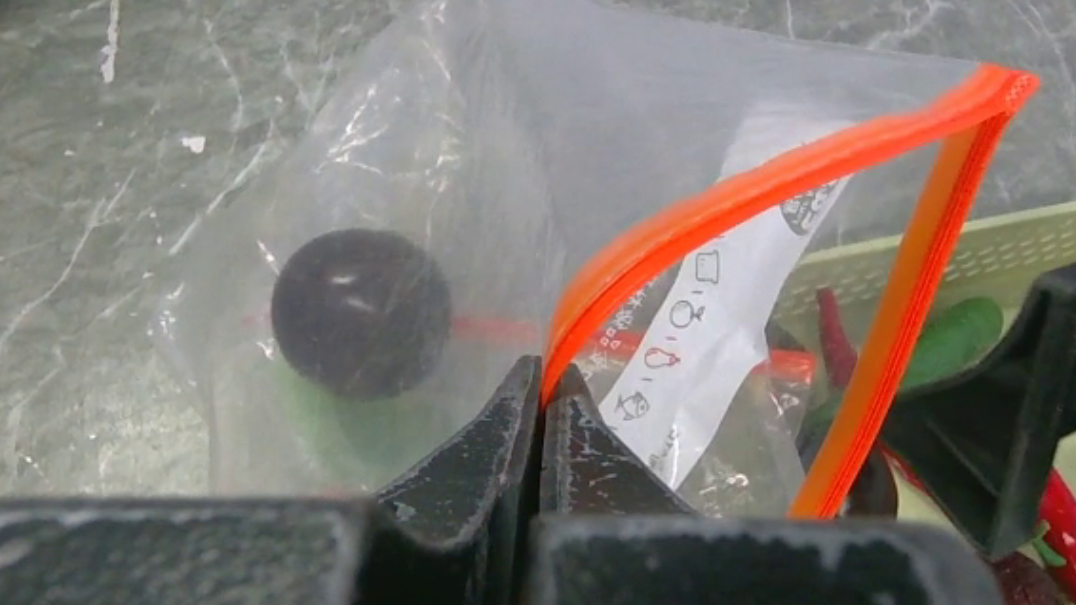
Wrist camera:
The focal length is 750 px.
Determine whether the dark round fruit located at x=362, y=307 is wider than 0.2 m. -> No.
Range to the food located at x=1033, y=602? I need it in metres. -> The food located at x=1033, y=602 appears at a camera distance of 0.342 m.
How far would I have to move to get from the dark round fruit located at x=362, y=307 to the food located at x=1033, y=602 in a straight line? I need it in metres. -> The distance of the dark round fruit located at x=362, y=307 from the food located at x=1033, y=602 is about 0.342 m.
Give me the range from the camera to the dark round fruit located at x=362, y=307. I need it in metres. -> In this image, the depth of the dark round fruit located at x=362, y=307 is roughly 0.350 m.
